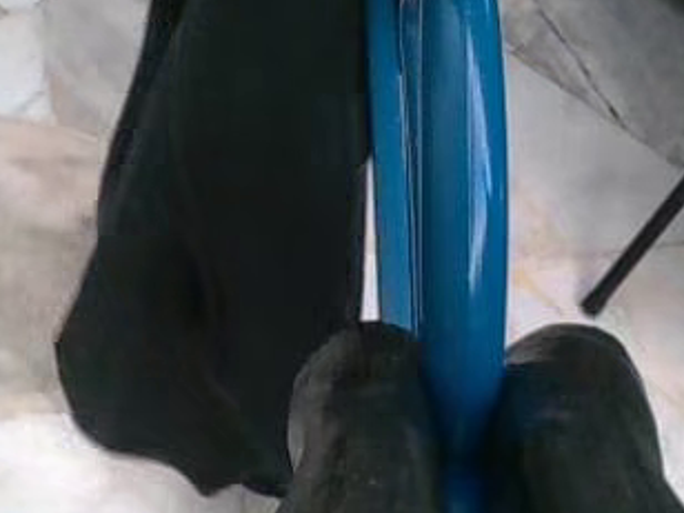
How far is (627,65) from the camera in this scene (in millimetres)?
1161

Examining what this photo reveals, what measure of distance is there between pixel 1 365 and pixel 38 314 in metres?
0.06

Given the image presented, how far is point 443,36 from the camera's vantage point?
81 mm

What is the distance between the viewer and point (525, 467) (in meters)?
0.07

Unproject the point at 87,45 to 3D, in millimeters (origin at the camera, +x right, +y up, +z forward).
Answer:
(-282, 233, 1025)

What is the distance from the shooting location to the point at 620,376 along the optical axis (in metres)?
0.08

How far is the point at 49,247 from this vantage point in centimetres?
88.8

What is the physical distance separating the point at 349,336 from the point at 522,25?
1.14m

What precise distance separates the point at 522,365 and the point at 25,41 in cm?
103.0

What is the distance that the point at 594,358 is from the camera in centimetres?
8.2

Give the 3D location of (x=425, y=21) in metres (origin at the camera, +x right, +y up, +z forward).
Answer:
(0.008, 0.021, 0.083)

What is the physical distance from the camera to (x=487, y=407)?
83mm

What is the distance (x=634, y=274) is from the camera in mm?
980

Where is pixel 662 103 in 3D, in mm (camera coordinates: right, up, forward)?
(413, 196, 1135)

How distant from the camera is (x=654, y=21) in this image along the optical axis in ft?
3.98

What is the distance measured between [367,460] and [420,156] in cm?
3.0
